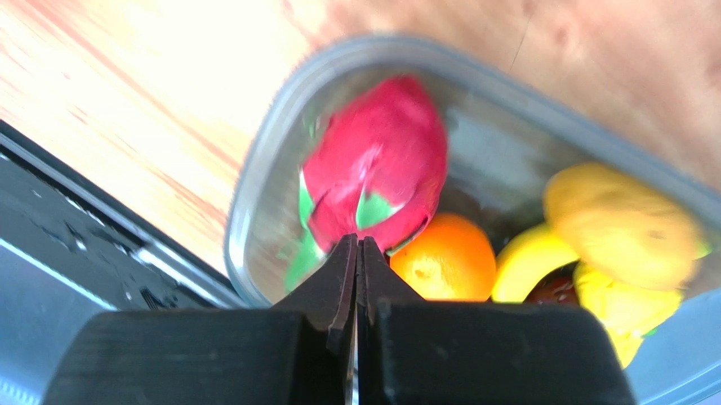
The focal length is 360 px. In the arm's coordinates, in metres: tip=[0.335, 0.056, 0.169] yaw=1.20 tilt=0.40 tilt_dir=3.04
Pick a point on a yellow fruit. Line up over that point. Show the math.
Yellow fruit: at (537, 252)
Going straight down, the gripper lands at: (368, 177)
Offset right in the image ≈ 0.112 m
Offset up in the image ≈ -0.063 m
Image right, in the arm's axes = (cos(yaw), sin(yaw)) = (cos(1.20), sin(1.20)) = (0.362, 0.932)
Image up, in the arm's axes = (-sin(yaw), cos(yaw)) = (-0.932, 0.362)
Move = offset right × image right + offset up × image up = 0.112 × (0.362, 0.932) + (-0.063) × (-0.932, 0.362) = (0.099, 0.082) m
New position = tip + move = (0.335, 0.056) + (0.099, 0.082) = (0.434, 0.138) m
Length of the move = √(0.099² + 0.082²) = 0.129 m
Lined up before moving (within 0.02 m)? 0.129 ≥ 0.02, so no
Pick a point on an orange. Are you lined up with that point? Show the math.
Orange: at (444, 263)
Going straight down, the gripper lands at: (368, 177)
Offset right in the image ≈ 0.048 m
Offset up in the image ≈ -0.060 m
Image right, in the arm's axes = (cos(yaw), sin(yaw)) = (cos(1.20), sin(1.20)) = (0.362, 0.932)
Image up, in the arm's axes = (-sin(yaw), cos(yaw)) = (-0.932, 0.362)
Move = offset right × image right + offset up × image up = 0.048 × (0.362, 0.932) + (-0.060) × (-0.932, 0.362) = (0.073, 0.023) m
New position = tip + move = (0.335, 0.056) + (0.073, 0.023) = (0.408, 0.079) m
Length of the move = √(0.073² + 0.023²) = 0.077 m
Lined up (within 0.02 m)? 0.077 ≥ 0.02, so no
